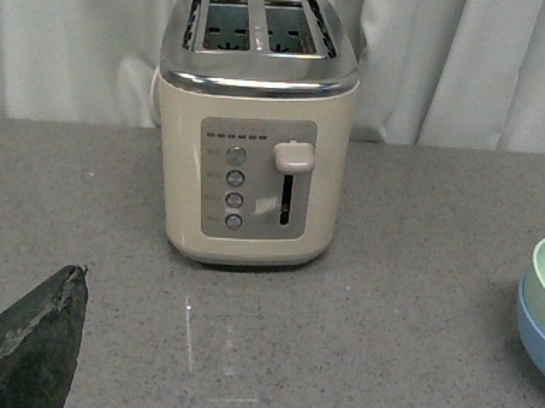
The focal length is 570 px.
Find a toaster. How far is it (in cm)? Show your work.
Pixel: (271, 201)
Edges: (160, 125), (350, 125)
Size in the image = 350 − 160 = 190 px
Real size ≈ 14.3 cm
Distance from the camera = focal length × real size ÷ size in the image = 570 × 14.3 ÷ 190 = 42.9 cm
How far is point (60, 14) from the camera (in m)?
0.636
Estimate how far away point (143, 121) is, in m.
0.710
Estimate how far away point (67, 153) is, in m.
0.648
